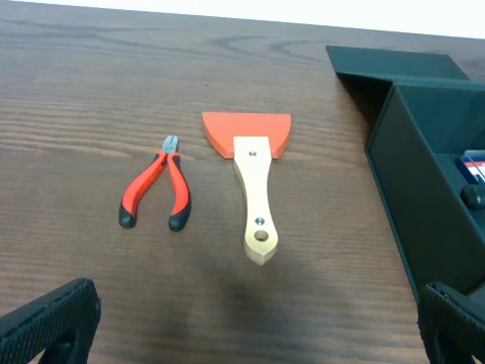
Right or left: which way to slide the gripper toward the pliers? Left.
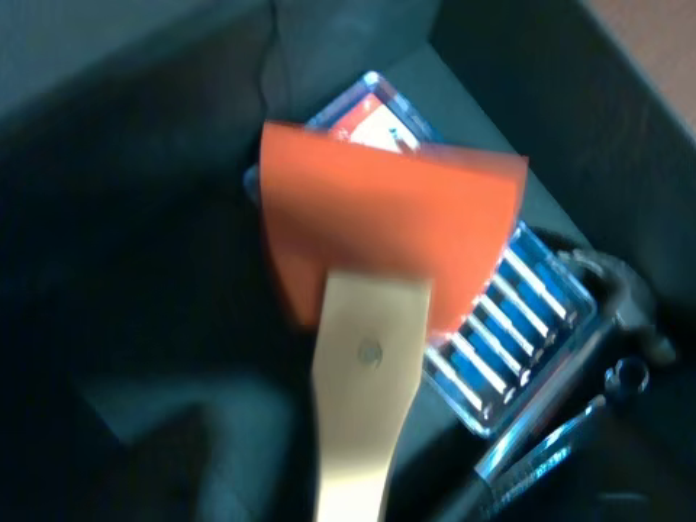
Right or left: which way to slide the gripper toward the box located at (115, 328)? Left.
